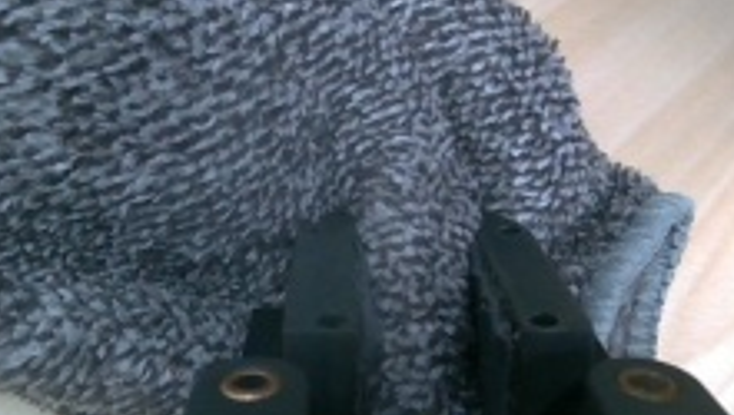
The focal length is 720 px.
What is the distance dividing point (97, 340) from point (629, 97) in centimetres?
11.9

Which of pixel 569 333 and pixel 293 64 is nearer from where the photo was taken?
pixel 569 333

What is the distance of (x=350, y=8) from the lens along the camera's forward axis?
0.096 m

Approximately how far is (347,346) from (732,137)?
12.4 centimetres

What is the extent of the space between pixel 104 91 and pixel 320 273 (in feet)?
0.109

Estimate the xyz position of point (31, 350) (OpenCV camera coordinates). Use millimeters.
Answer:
(-38, 16, 79)

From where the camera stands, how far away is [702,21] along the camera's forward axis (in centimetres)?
16.5

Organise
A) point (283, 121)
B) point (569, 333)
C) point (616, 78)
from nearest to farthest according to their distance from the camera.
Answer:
point (569, 333) < point (283, 121) < point (616, 78)

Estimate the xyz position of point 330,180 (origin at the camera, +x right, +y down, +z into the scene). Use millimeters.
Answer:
(-5, -3, 95)

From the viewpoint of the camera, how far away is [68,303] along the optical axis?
0.271 ft

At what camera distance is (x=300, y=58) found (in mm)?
93

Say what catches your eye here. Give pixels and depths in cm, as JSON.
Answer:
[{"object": "cloth", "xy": [137, 107], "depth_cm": 8.6}]

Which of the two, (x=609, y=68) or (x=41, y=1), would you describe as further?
(x=609, y=68)

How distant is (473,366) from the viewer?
3.38 inches

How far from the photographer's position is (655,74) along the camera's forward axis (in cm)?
15.8

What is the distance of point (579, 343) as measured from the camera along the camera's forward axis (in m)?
0.073

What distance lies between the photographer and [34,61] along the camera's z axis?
0.080 metres
